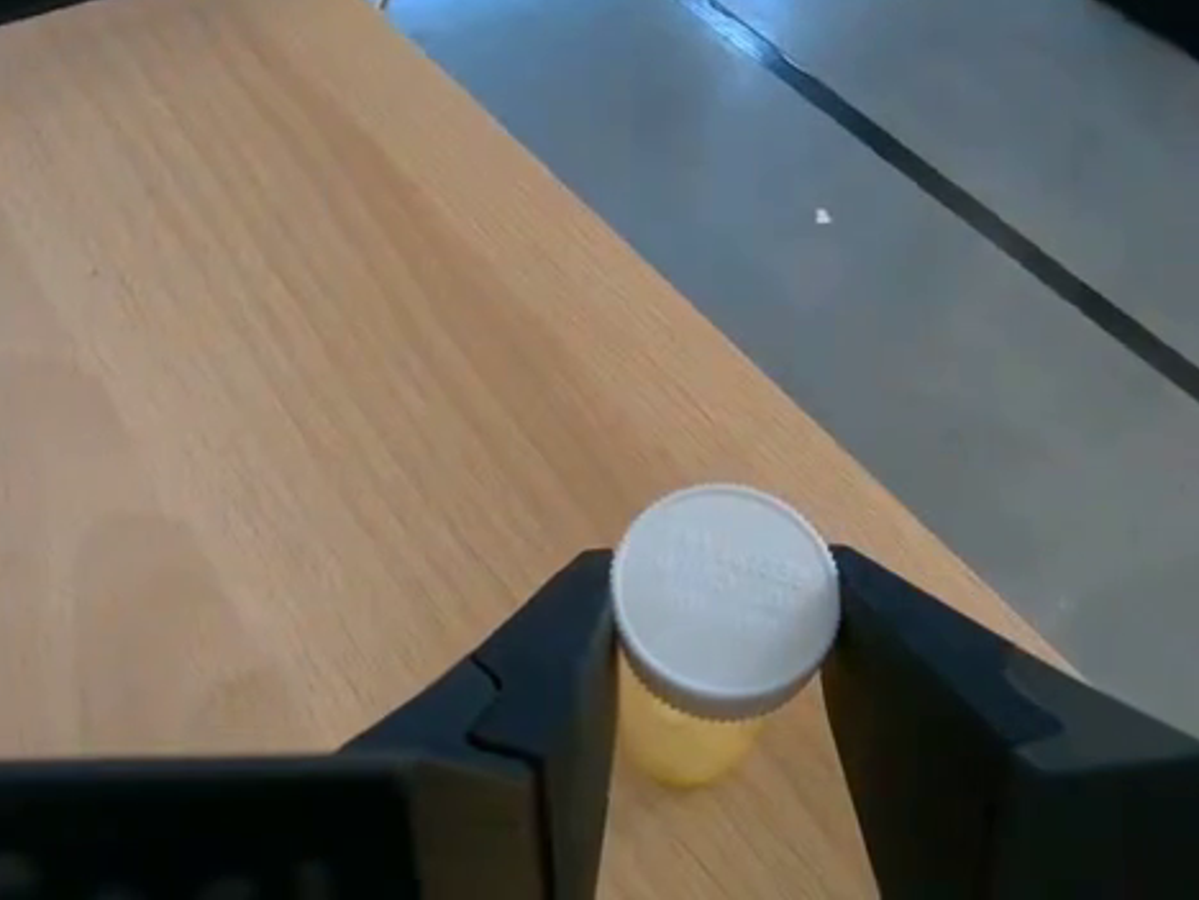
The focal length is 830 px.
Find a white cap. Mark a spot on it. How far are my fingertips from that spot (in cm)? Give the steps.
Where the fingertips would meet: at (725, 580), depth ≈ 10.9 cm
White cap: at (726, 593), depth ≈ 9.3 cm
Ahead = object depth − fingertip depth = 9.3 − 10.9 = -1.6 cm
Right of the fingertips ≈ -0.1 cm
Down from the fingertips ≈ -0.1 cm
Distance = √(ahead² + right² + down²) = √((-1.6)² + (-0.1)² + (-0.1)²) = 1.6 cm
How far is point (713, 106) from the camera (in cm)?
184.9
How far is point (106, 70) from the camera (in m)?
0.23
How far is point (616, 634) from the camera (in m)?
0.09
